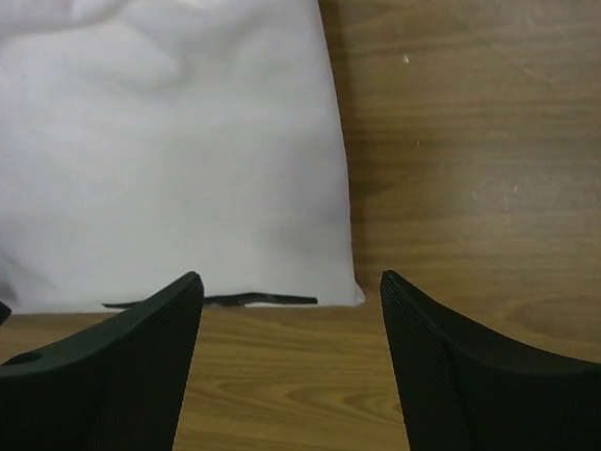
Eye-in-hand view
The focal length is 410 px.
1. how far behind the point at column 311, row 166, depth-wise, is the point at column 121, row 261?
0.035 m
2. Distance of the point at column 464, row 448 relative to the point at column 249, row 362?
0.194 m
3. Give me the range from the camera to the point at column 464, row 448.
0.070 m
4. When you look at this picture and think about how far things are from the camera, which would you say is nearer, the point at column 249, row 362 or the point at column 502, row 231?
the point at column 502, row 231
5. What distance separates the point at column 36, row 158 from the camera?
0.197 m
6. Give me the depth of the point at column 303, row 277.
0.199 m
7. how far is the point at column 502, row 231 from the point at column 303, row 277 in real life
0.094 m
